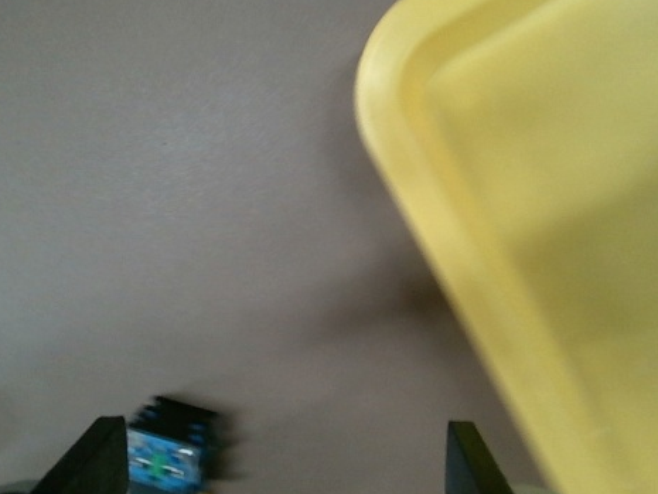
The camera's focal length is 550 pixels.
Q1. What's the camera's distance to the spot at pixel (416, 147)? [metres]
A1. approx. 0.181 metres

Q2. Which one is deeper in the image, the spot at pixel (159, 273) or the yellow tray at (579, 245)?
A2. the spot at pixel (159, 273)

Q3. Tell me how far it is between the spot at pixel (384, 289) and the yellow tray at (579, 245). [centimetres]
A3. approx. 7.7 centimetres

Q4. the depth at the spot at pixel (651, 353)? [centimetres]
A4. approx. 21.4 centimetres

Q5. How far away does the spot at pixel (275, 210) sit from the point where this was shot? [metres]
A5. approx. 0.227 metres

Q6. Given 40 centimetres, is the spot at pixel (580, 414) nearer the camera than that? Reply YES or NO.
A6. YES

